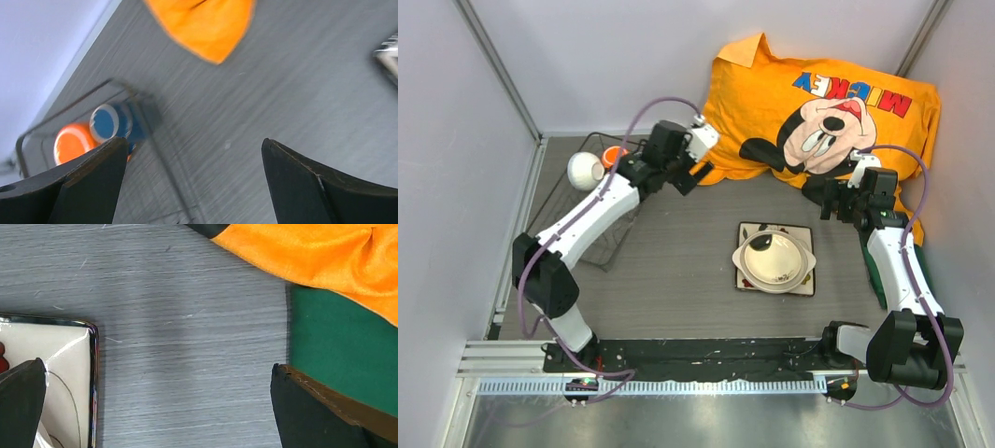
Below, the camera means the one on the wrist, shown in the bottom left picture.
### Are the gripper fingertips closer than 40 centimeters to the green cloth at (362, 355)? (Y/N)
Y

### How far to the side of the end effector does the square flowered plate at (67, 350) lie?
Left 0.065 meters

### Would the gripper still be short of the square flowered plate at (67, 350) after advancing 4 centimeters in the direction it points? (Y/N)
Y

